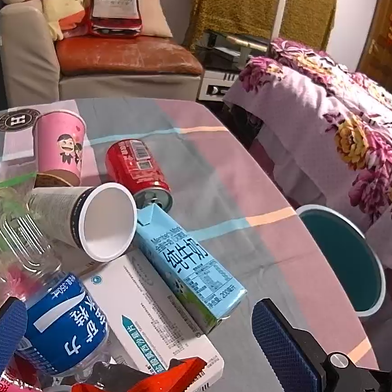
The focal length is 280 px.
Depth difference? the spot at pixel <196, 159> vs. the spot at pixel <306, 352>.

approximately 34.0 centimetres

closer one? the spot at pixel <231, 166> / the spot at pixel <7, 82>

the spot at pixel <231, 166>

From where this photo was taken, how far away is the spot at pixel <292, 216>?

approximately 38.0 centimetres

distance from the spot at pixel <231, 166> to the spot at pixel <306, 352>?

approximately 36.1 centimetres

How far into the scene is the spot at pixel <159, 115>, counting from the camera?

approximately 49.6 centimetres

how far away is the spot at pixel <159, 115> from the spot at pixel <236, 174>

approximately 19.1 centimetres

